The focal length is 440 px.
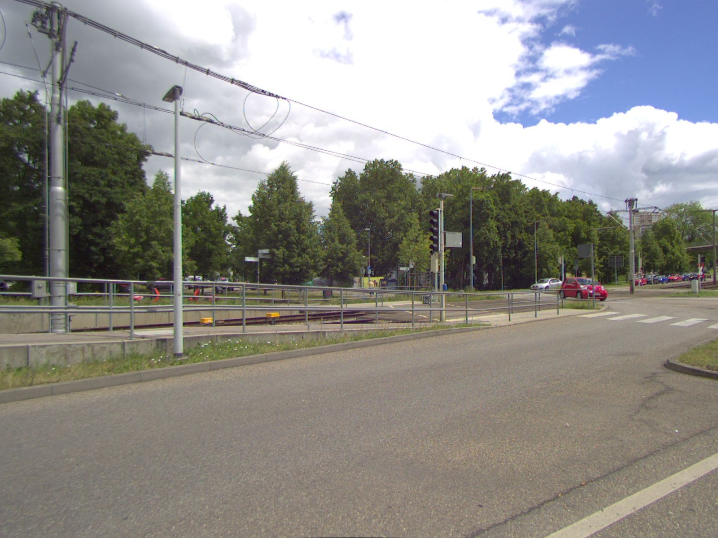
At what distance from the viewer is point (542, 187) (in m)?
69.3

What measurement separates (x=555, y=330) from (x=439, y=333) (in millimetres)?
3244

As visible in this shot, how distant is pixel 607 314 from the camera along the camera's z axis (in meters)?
16.0

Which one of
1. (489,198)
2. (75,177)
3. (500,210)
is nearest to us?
(75,177)

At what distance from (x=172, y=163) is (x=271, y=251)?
75.7ft

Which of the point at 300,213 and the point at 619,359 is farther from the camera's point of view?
the point at 300,213

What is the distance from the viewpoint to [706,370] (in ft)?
21.9

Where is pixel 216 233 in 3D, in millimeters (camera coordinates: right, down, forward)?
(-11673, -2822, 36224)

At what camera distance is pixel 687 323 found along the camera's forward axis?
13.6 m

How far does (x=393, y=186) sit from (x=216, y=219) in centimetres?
4631

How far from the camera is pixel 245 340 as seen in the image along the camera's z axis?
8016 millimetres

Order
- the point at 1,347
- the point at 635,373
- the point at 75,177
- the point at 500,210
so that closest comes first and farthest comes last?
the point at 1,347, the point at 635,373, the point at 75,177, the point at 500,210

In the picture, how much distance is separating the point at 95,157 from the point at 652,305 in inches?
1249

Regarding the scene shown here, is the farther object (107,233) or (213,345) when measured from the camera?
(107,233)

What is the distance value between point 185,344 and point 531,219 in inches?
2457

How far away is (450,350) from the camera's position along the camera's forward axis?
836 cm

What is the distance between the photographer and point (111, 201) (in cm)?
2786

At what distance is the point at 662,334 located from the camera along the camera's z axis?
445 inches

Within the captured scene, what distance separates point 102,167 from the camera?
2671 centimetres

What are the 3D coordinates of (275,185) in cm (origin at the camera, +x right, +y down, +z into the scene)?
(-584, -564, 3095)

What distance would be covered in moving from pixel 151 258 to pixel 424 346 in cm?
1962

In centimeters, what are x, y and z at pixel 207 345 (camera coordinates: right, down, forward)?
(-255, 124, 740)
